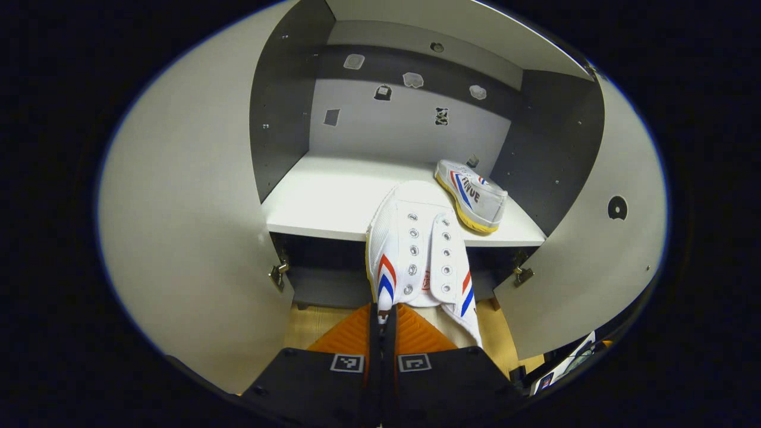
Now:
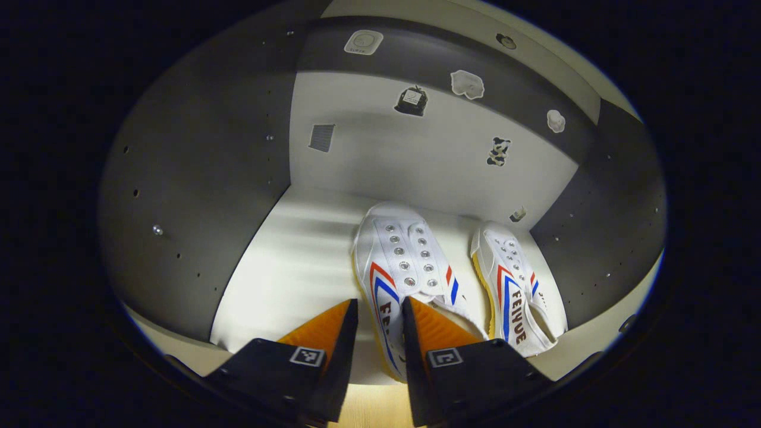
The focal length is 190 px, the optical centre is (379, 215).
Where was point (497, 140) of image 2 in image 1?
[438, 109]
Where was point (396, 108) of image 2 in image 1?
[374, 97]
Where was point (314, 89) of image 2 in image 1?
[326, 89]
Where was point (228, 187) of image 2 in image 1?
[288, 131]
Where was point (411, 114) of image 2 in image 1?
[383, 100]
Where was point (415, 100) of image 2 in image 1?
[385, 92]
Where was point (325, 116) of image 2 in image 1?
[334, 105]
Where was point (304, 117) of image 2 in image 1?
[320, 105]
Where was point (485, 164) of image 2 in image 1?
[434, 125]
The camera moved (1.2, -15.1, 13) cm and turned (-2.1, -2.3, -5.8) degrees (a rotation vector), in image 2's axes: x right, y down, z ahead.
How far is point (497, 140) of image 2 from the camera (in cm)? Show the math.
Match in image 1: (438, 109)
Lens distortion: too large to triangulate
Estimated depth ≈ 20.9 cm
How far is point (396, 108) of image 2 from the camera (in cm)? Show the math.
Match in image 1: (374, 97)
Lens distortion: too large to triangulate
Estimated depth ≈ 19.4 cm
